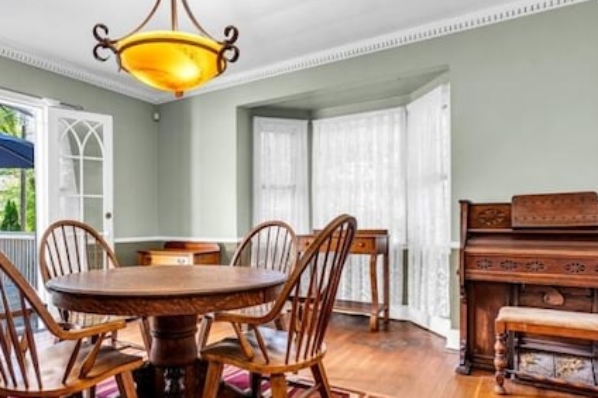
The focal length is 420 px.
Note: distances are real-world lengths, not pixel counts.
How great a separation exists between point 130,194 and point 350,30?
2.82m

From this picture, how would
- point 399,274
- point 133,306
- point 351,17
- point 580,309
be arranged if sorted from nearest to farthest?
point 133,306 < point 580,309 < point 351,17 < point 399,274

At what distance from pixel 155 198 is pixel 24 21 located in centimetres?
230

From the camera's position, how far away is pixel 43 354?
1642mm

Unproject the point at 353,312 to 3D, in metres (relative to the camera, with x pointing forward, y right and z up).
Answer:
(4.13, 0.51, -1.11)

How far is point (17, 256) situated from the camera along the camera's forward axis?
6301mm

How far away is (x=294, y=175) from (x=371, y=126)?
39.1 inches

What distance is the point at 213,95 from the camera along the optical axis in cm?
465

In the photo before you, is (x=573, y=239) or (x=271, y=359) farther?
(x=573, y=239)

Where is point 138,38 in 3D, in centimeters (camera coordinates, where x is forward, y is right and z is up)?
(180, -70, 69)

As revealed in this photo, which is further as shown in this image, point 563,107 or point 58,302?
point 563,107

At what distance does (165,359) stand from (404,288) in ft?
10.0

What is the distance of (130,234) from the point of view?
14.9 feet

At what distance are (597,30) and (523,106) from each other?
58cm

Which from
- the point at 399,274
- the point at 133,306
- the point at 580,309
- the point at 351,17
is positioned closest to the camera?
the point at 133,306

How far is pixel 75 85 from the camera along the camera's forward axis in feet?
13.5

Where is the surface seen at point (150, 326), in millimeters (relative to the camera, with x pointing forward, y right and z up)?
(2222, -826, -707)

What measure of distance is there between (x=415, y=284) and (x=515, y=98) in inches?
73.5

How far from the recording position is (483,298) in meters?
2.99

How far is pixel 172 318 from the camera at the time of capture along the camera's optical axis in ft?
6.02

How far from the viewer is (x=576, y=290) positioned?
9.08 feet

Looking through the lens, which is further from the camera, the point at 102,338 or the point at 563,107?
the point at 563,107

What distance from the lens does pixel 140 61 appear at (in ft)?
6.17
